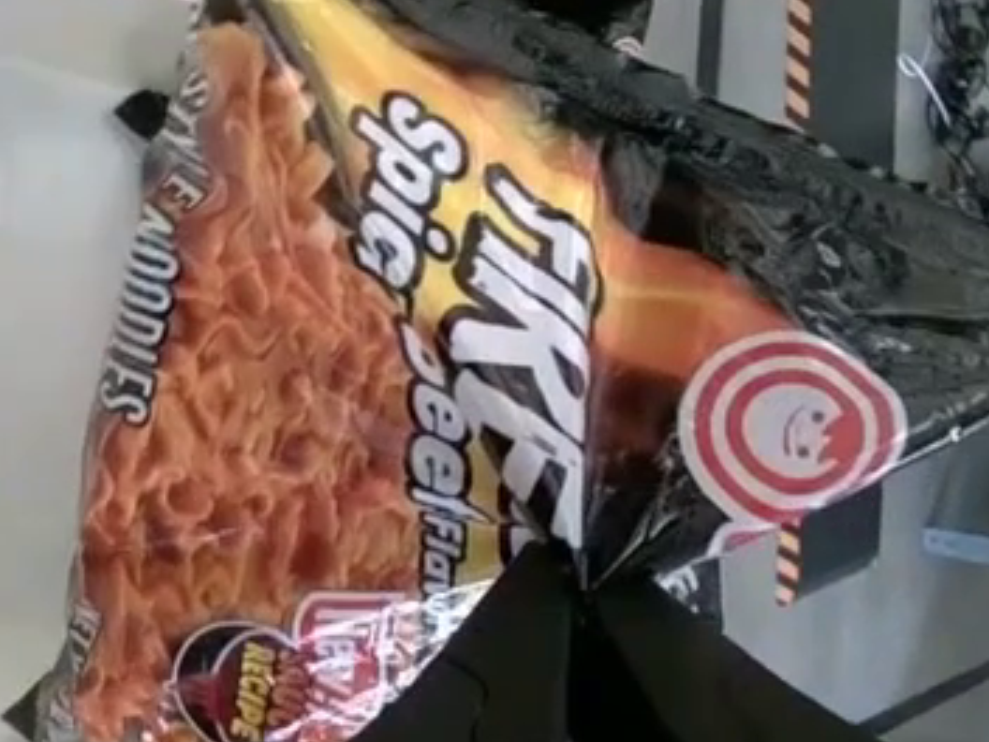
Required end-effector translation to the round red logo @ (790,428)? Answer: right 22 millimetres, up 22 millimetres and back 6 millimetres
